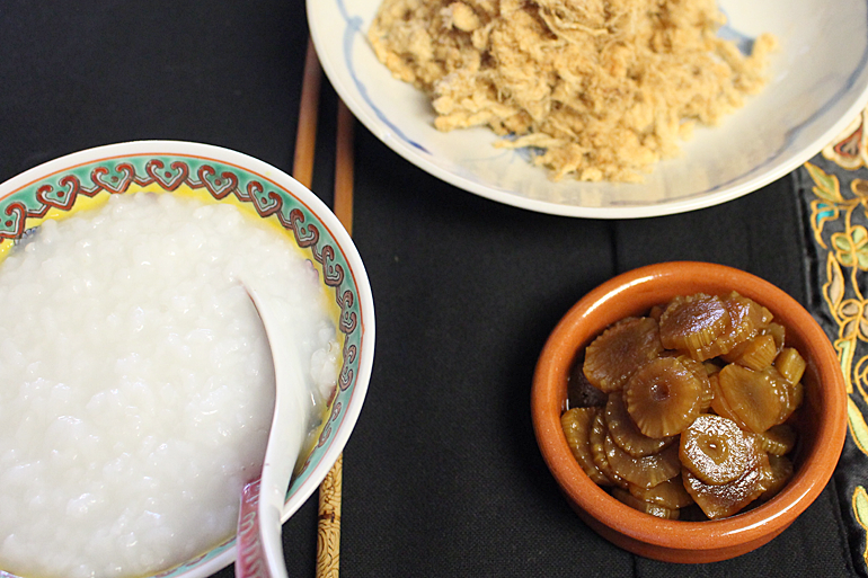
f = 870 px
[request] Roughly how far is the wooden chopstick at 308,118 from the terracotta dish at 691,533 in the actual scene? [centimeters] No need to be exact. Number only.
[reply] 20
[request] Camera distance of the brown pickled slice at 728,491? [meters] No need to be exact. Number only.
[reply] 0.25
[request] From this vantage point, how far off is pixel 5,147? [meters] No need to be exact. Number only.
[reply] 0.33
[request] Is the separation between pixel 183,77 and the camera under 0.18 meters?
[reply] No
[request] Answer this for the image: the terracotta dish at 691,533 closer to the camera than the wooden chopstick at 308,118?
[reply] Yes
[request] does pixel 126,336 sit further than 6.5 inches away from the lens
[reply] Yes
